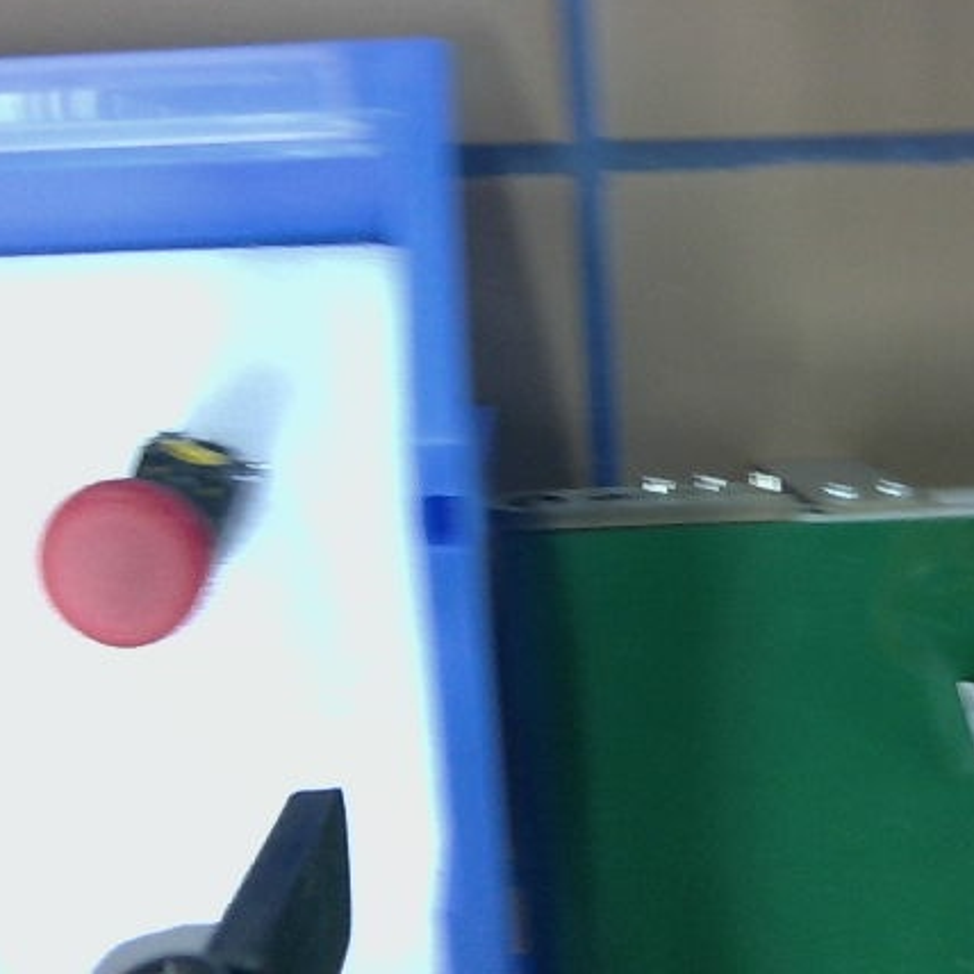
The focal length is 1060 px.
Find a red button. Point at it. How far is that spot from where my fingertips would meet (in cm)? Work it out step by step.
Where the fingertips would meet: pixel (661, 810), depth ≈ 16.0 cm
Red button: pixel (126, 542), depth ≈ 23.3 cm
Ahead = object depth - fingertip depth = 23.3 - 16.0 = 7.3 cm
Right of the fingertips ≈ -11.2 cm
Down from the fingertips ≈ -3.3 cm
Distance = sqrt(ahead^2 + right^2 + down^2) = sqrt(7.3^2 + (-11.2)^2 + (-3.3)^2) = 13.8 cm
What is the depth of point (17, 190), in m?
0.270
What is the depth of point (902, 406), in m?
0.347
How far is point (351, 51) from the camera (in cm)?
27.6
